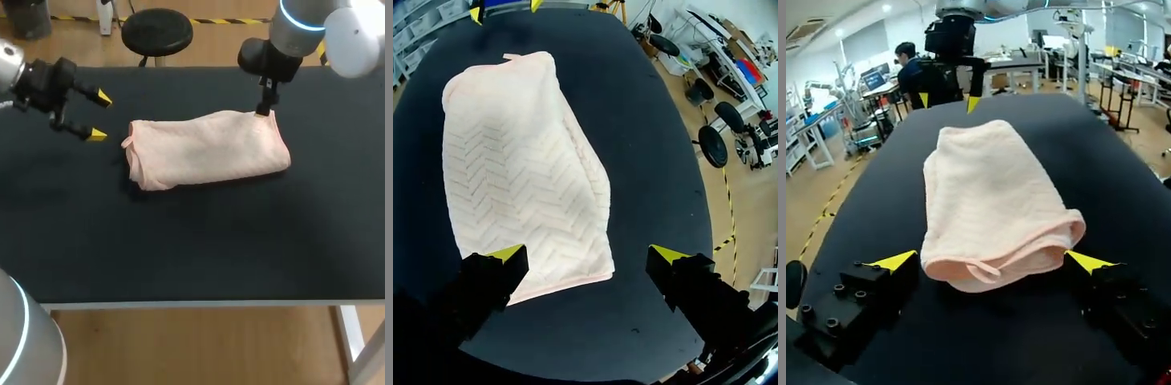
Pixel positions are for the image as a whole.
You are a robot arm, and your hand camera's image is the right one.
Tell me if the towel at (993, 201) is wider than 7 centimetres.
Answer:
yes
